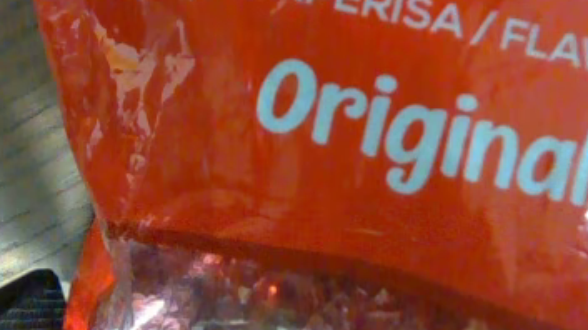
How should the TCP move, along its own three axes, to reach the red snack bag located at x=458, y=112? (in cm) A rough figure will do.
2 right, then 5 up, then 2 back
